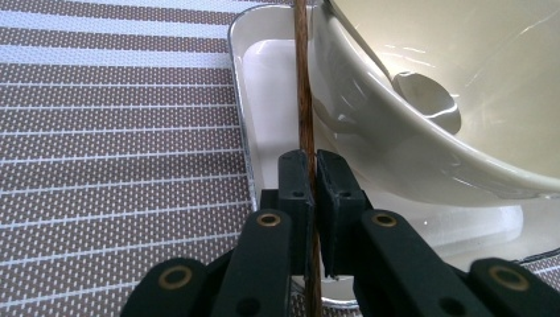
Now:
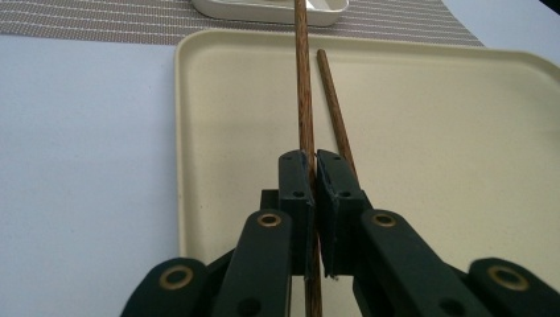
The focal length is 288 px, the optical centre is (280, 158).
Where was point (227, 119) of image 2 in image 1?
out of view
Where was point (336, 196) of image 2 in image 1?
on the gripper
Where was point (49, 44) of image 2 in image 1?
out of view
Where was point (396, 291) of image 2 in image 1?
on the gripper
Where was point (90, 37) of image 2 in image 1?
out of view
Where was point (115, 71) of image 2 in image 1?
out of view
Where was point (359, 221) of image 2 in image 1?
on the gripper
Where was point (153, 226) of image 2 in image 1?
out of view
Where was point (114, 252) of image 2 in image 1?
out of view
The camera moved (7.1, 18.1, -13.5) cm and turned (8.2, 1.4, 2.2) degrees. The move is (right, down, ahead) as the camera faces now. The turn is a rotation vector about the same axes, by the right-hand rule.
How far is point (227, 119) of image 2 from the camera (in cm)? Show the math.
In image 1: out of view, so can't triangulate
Depth by eye: about 17.5 cm
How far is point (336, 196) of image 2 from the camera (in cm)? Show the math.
In image 1: it moves with the camera, so can't triangulate
Depth by eye: about 7.8 cm
